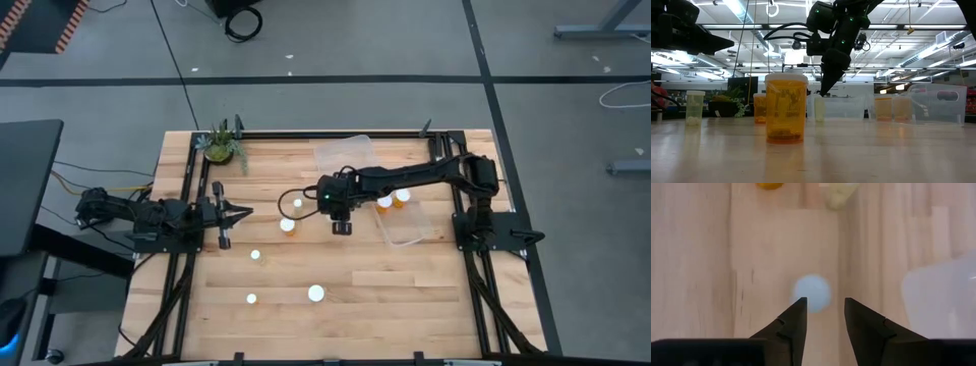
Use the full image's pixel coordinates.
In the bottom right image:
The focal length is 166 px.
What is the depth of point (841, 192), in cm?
18.1
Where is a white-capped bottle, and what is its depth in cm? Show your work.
Location: (812, 293)
Opposite edges: (794, 284), (830, 301)
Size in the image = √((830 − 794)² + (301 − 284)²) = 40 px
Physical size ≈ 4.3 cm
Distance from the camera = focal length × physical size / size in the image = 166 × 4.3 / 40 = 17.8 cm
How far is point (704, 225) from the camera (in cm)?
16.7
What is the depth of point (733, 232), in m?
0.170
